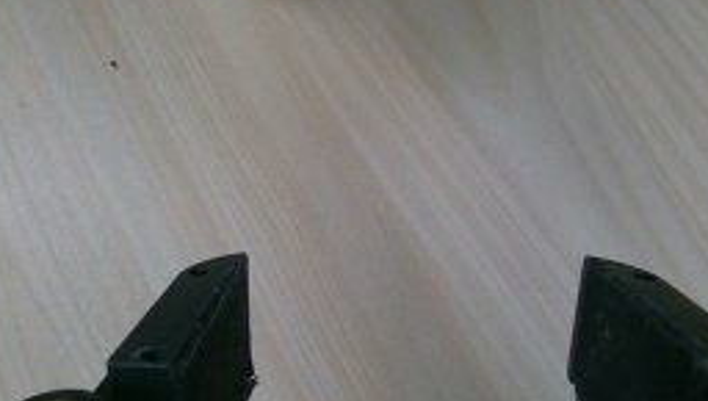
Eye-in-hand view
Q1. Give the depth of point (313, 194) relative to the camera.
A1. approximately 0.20 meters

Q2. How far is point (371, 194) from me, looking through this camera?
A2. approximately 0.20 meters

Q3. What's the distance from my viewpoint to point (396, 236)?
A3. approximately 0.20 meters

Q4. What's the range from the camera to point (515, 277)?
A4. approximately 0.19 meters

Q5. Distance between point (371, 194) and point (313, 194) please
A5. approximately 0.02 meters

